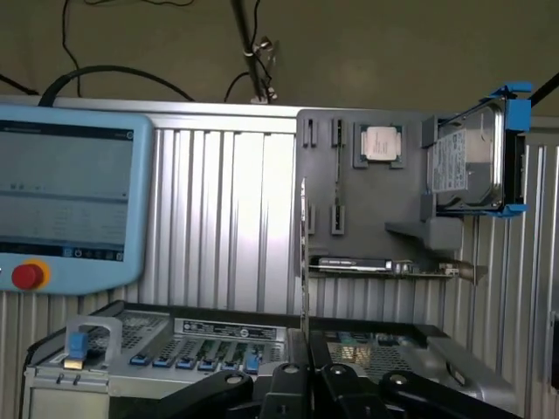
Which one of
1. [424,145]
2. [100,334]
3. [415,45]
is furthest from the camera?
[415,45]

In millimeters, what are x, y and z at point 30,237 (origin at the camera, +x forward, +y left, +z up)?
(421, 308, -30)

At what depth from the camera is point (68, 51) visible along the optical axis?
1.309 m

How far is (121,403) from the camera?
29.7cm

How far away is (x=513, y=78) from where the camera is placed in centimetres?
129.3

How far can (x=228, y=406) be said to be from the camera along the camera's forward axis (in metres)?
0.088

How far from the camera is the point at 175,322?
433 mm

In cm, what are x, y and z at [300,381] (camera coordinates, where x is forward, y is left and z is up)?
(9.4, -0.6, -4.6)

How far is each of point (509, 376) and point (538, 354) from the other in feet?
0.156

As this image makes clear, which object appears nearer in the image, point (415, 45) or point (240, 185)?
point (240, 185)

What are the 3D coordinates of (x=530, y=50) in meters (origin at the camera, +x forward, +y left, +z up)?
(1.295, -0.959, 0.623)

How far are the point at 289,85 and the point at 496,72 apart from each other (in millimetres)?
791

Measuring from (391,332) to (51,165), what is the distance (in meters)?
0.474

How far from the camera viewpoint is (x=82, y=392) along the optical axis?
285 millimetres

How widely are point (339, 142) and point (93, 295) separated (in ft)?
1.228

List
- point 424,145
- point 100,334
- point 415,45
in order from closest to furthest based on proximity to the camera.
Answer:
point 100,334 → point 424,145 → point 415,45

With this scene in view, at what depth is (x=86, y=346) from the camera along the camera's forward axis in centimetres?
29.4

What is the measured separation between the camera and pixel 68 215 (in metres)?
0.421

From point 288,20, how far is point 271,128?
3.465ft

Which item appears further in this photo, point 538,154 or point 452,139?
point 538,154

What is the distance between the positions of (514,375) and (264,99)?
767 millimetres

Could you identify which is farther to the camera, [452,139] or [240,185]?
[240,185]

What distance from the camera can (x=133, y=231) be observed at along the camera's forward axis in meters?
0.417
